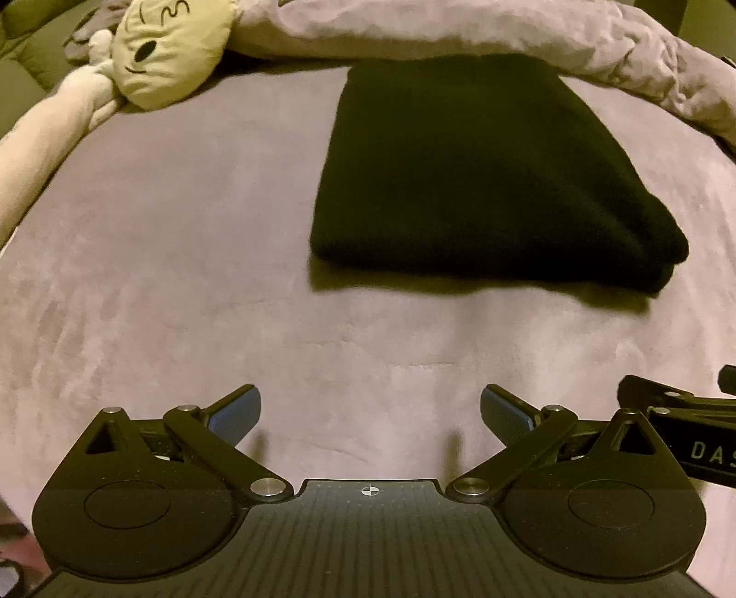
Query: Determine whether pixel (162, 190) is positioned farther from the camera than pixel (462, 337).
Result: Yes.
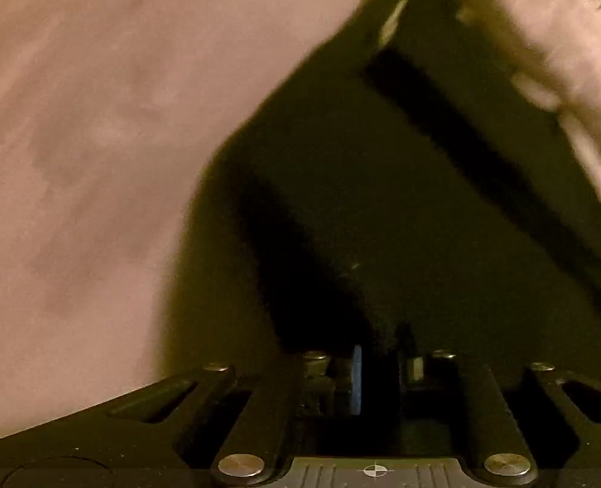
Query: Determine whether pixel (37, 367) is positioned farther from the camera than pixel (206, 279).
Result: No.
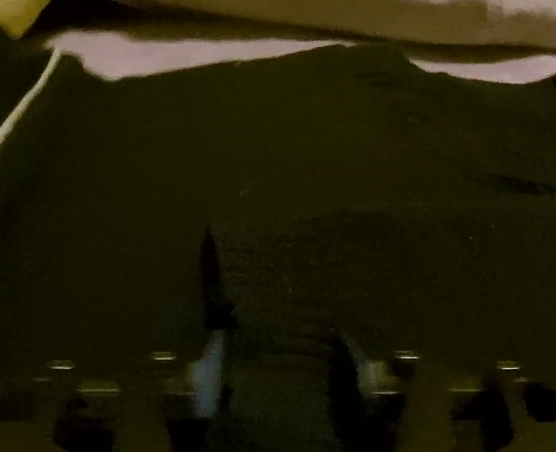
Query: Determine whether pixel (151, 258) is positioned farther from the camera than pixel (102, 63).
Result: No.
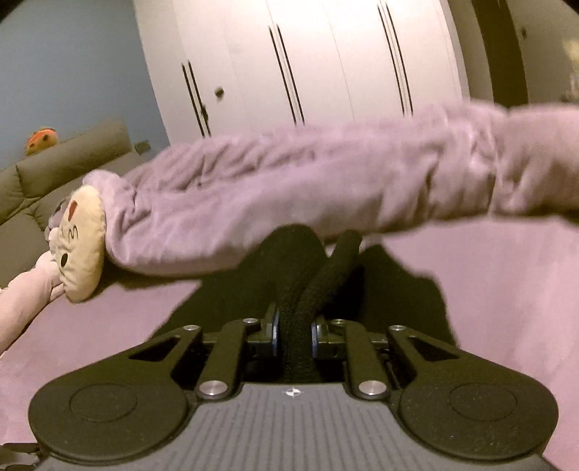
Query: Determine whether pixel (193, 33) is positioned farther from the camera than pixel (367, 217).
Result: Yes.
